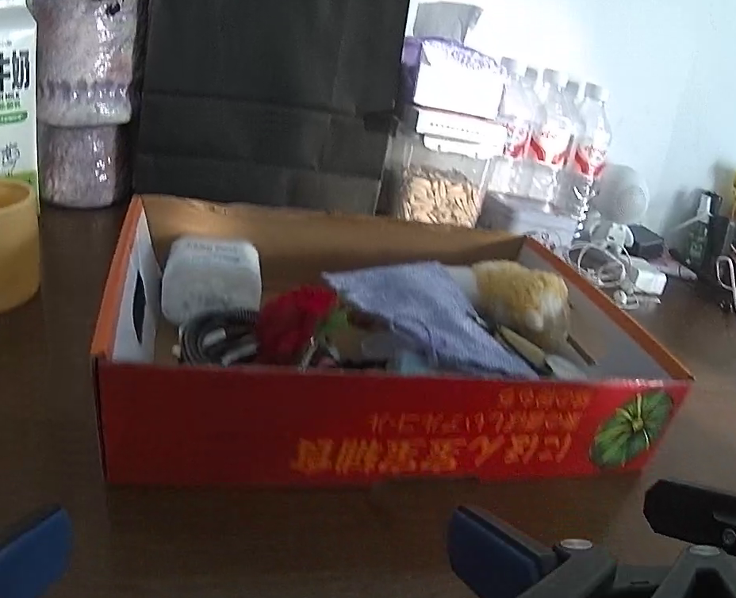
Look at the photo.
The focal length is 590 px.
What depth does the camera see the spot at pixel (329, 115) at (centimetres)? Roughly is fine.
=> 59 centimeters, roughly.
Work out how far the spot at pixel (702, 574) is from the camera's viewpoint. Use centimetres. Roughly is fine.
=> The camera is 8 centimeters from the spot at pixel (702, 574).
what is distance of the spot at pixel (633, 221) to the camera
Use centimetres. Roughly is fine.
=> Depth: 77 centimeters.
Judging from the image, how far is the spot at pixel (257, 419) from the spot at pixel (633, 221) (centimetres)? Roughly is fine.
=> roughly 69 centimeters
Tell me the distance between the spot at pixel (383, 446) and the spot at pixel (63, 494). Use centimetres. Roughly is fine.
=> About 15 centimeters.
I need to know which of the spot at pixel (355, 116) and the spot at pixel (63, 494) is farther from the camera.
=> My answer is the spot at pixel (355, 116).
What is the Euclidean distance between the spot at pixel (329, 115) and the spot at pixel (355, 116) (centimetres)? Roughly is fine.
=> Roughly 3 centimeters in a straight line.
